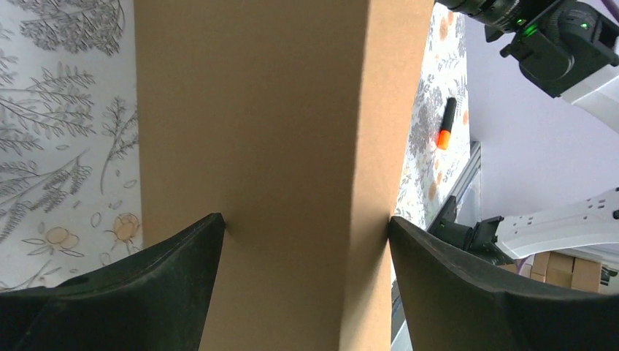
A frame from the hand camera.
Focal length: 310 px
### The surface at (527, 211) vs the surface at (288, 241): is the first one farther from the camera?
yes

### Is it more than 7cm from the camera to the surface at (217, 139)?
yes

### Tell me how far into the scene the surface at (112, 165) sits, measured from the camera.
20.8cm

